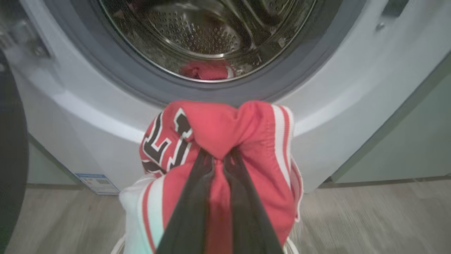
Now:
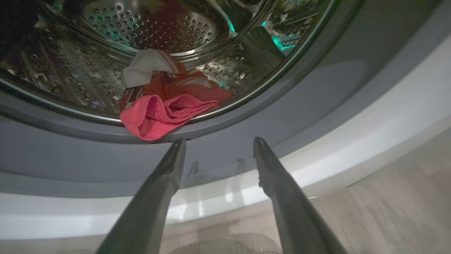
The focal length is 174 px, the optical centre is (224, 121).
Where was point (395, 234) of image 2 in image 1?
[380, 241]
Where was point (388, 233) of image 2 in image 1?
[373, 239]
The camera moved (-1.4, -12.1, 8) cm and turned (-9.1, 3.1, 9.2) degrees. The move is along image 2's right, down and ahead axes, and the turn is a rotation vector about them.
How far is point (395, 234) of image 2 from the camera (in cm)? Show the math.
Match in image 1: (380, 241)
Lens distortion: too large to triangulate
Depth ≈ 43.6 cm
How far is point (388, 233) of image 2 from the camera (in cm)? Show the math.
Match in image 1: (373, 239)
Lens distortion: too large to triangulate
Depth ≈ 43.9 cm
